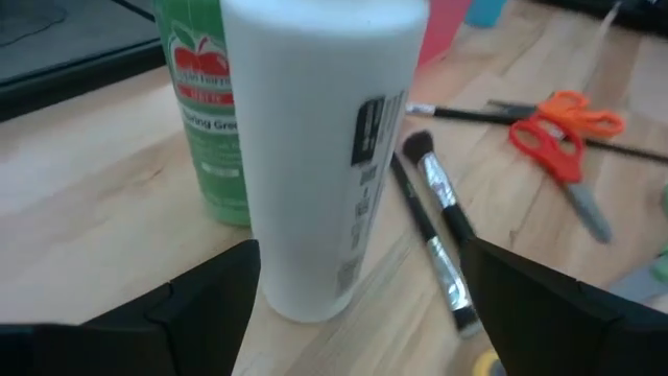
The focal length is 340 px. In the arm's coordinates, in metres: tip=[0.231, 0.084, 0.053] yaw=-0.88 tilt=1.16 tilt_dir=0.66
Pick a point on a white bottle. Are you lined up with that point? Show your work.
White bottle: at (317, 146)
Spot straight below the gripper: (347, 338)
Error right in the picture ≈ -0.017 m
Error up in the picture ≈ 0.003 m
Picture right, in the arm's axes = (cos(yaw), sin(yaw)) = (cos(-0.88), sin(-0.88)) = (0.637, -0.771)
Picture up, in the arm's axes = (-sin(yaw), cos(yaw)) = (0.771, 0.637)
Move = error right × picture right + error up × picture up = -0.017 × (0.637, -0.771) + 0.003 × (0.771, 0.637) = (-0.009, 0.015) m
Goal = tip + move = (0.231, 0.084) + (-0.009, 0.015) = (0.222, 0.099) m
Distance to move = √((-0.009)² + 0.015²) = 0.017 m
Lined up (within 0.02 m)? 0.017 < 0.02, so yes
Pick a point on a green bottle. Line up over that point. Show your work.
Green bottle: at (204, 110)
Spot straight below the gripper: (347, 338)
Error right in the picture ≈ -0.066 m
Error up in the picture ≈ 0.058 m
Picture right, in the arm's axes = (cos(yaw), sin(yaw)) = (cos(-0.88), sin(-0.88)) = (0.637, -0.771)
Picture up, in the arm's axes = (-sin(yaw), cos(yaw)) = (0.771, 0.637)
Move = error right × picture right + error up × picture up = -0.066 × (0.637, -0.771) + 0.058 × (0.771, 0.637) = (0.003, 0.088) m
Goal = tip + move = (0.231, 0.084) + (0.003, 0.088) = (0.234, 0.172) m
Distance to move = √(0.003² + 0.088²) = 0.088 m
Already lined up (within 0.02 m)? 0.088 ≥ 0.02, so no
